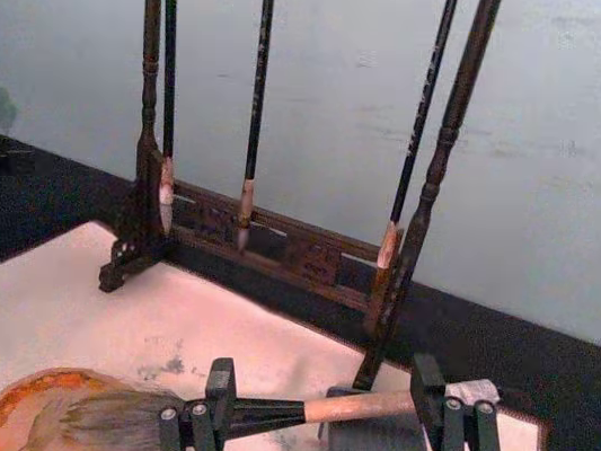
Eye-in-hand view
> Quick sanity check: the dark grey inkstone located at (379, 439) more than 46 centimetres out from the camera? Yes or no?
No.
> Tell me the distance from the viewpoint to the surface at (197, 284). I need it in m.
0.450 metres.
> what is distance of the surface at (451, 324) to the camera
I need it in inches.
17.8 inches.
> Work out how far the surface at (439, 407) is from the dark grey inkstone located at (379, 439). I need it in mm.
136 millimetres.
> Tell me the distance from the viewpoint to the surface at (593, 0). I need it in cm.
36.1 centimetres.
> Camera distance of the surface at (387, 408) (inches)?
10.2 inches.
